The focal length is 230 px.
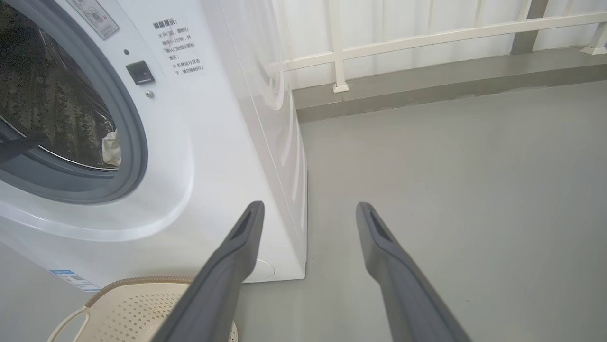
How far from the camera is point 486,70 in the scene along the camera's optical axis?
0.89 meters

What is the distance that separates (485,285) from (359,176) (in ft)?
1.25

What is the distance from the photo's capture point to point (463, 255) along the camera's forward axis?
464 millimetres

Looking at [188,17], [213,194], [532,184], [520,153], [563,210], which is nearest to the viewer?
[188,17]

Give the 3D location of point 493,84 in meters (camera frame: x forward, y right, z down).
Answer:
(0.859, 0.722, -0.329)

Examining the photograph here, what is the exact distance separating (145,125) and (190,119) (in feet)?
0.24

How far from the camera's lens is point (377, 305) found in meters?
0.43

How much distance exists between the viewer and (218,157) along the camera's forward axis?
284mm

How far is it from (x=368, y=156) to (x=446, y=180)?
23.1 centimetres

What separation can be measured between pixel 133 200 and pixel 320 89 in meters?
0.85

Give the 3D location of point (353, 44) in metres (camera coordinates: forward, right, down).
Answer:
(0.902, 0.195, -0.494)

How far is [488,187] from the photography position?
1.874ft

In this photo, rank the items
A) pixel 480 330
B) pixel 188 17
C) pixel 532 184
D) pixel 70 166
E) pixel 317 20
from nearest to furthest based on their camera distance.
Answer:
pixel 188 17, pixel 480 330, pixel 70 166, pixel 532 184, pixel 317 20

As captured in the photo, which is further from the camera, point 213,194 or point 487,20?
point 487,20

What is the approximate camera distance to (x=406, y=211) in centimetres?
57.0

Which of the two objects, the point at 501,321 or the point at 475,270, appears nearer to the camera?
the point at 501,321

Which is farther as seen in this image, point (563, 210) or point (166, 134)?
point (563, 210)

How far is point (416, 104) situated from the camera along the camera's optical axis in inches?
35.86

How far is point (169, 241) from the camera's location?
1.317 ft

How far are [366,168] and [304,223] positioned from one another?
284 mm

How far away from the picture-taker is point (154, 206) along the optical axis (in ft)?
1.23

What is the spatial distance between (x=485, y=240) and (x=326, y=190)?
1.267 feet

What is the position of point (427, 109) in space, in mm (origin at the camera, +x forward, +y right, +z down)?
(877, 469, -236)
